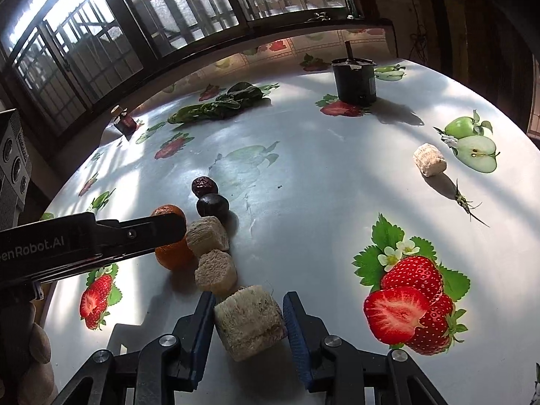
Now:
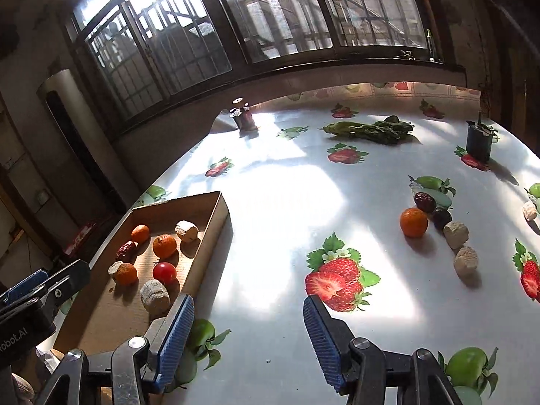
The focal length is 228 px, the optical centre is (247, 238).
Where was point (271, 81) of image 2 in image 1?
[178, 72]
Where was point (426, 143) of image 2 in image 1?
[280, 103]
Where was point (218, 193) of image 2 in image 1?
hidden
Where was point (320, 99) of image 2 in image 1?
[192, 84]
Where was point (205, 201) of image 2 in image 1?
hidden
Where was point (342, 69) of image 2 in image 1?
[248, 44]
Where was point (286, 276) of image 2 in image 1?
[74, 294]
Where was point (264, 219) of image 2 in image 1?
hidden
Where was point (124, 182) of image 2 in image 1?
hidden
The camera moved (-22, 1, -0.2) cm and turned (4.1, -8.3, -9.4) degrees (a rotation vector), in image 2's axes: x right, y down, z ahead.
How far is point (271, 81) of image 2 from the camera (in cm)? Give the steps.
Same point in image 1: (178, 72)
Lens distortion: too large to triangulate
Depth ≈ 106.8 cm
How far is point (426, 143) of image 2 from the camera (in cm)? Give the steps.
Same point in image 1: (280, 103)
Lens distortion: too large to triangulate
Depth ≈ 30.8 cm
